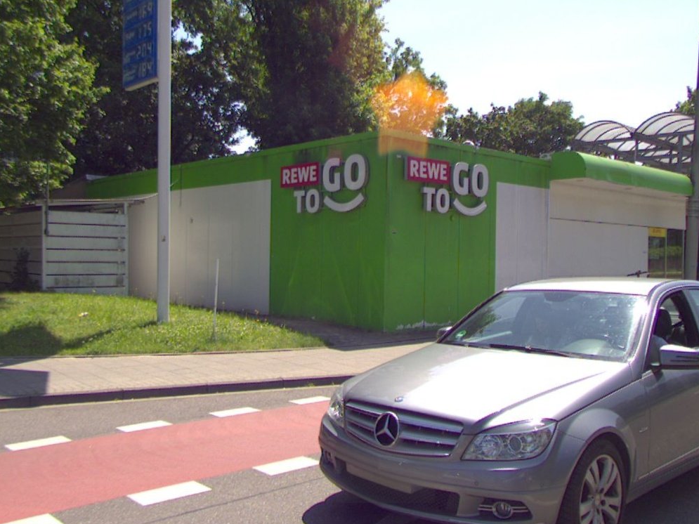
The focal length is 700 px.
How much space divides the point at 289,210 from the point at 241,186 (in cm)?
196

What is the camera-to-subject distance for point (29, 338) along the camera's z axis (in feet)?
35.0

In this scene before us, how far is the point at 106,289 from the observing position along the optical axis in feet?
55.9

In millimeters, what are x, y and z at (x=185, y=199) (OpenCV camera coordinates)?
(-4455, -1637, 18599)

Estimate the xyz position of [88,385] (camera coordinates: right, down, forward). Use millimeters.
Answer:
(-3056, 1394, 7952)

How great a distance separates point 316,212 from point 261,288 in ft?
8.21

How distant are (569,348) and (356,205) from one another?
9.32 m

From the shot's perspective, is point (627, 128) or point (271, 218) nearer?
point (271, 218)

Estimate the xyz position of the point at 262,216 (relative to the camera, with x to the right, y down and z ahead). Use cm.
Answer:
(-203, -101, 1612)

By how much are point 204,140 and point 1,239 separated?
16.2 m

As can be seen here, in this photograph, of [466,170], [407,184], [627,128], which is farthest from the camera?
[627,128]

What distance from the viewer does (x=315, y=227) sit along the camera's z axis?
1477cm

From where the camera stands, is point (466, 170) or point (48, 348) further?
point (466, 170)

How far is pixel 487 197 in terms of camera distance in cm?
1553

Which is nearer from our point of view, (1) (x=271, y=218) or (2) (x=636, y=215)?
(1) (x=271, y=218)

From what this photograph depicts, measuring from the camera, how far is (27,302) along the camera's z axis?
13.0 meters

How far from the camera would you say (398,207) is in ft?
44.5

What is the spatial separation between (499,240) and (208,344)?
301 inches

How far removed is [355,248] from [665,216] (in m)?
13.0

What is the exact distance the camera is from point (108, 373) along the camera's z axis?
8.65 meters

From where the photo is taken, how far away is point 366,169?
44.3 feet

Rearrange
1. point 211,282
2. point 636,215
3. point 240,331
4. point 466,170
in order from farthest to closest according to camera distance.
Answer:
point 636,215, point 211,282, point 466,170, point 240,331

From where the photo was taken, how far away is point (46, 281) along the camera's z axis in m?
16.1
